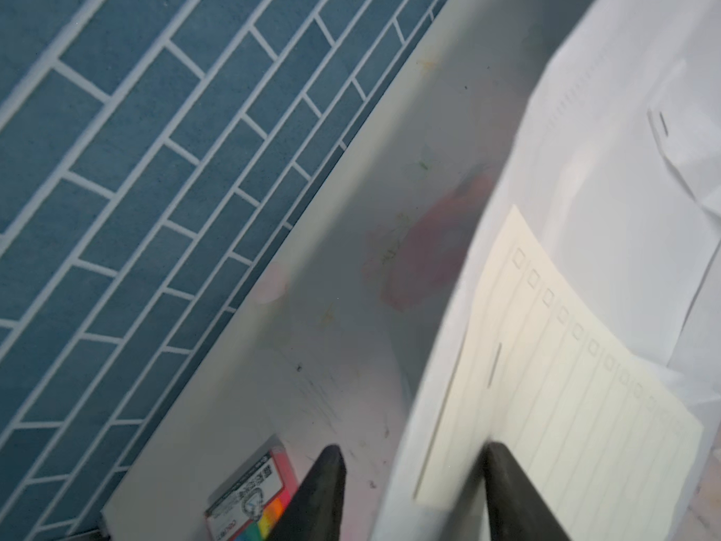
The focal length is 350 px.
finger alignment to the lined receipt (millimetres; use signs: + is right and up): 44, 0
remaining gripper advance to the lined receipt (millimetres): 18
